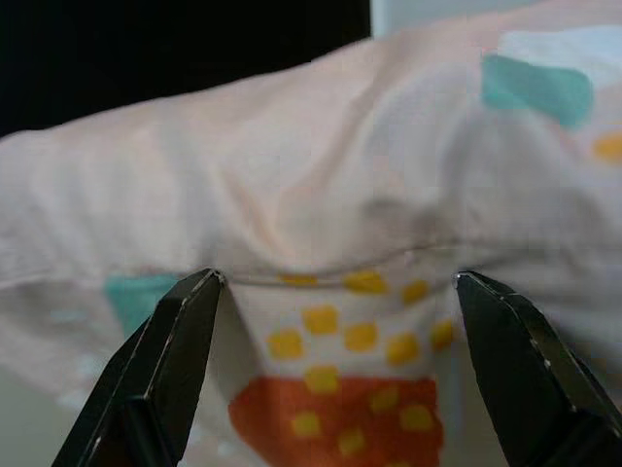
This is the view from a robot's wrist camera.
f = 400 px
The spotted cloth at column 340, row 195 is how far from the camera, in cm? 10.0
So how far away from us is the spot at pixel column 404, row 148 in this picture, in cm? 9.9
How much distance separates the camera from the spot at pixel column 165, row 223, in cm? 11.3
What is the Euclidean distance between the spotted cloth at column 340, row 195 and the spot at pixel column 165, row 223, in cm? 5.1
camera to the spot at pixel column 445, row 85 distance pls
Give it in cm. 9.8
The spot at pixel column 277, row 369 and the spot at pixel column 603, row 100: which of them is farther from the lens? spot at pixel column 277, row 369
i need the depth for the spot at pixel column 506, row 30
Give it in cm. 10.0
